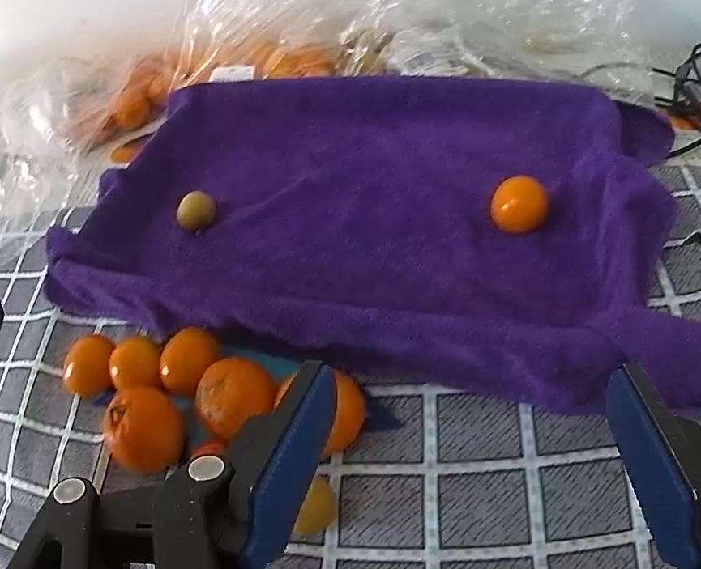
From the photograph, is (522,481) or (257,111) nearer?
(522,481)

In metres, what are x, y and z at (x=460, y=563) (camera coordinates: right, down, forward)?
(0.037, 0.113, 0.174)

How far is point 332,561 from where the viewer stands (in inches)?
7.34

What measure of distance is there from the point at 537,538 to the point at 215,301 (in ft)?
0.594

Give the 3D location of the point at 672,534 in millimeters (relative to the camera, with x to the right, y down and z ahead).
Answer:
(49, 43, 61)

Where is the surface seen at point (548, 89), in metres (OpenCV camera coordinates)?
(0.131, -0.134, 0.302)

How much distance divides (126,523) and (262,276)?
218 mm

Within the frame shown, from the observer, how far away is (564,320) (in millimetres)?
226

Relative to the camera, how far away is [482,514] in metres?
0.185

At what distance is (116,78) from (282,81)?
19.4 cm

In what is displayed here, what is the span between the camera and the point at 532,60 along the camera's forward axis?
0.351 m

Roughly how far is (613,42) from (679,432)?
0.388 meters

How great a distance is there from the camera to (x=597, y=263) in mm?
231

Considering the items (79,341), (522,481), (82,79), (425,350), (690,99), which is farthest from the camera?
(82,79)

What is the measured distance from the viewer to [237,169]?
0.361 metres

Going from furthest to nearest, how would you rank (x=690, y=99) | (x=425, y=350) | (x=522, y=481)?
(x=690, y=99), (x=425, y=350), (x=522, y=481)

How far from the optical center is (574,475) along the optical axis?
18.3cm

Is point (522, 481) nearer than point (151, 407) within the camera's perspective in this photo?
Yes

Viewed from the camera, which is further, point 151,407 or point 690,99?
point 690,99

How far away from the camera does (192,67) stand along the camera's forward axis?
433mm

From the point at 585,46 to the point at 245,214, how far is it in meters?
0.307

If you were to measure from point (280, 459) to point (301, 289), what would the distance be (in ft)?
0.634

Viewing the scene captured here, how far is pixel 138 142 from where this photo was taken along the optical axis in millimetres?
436
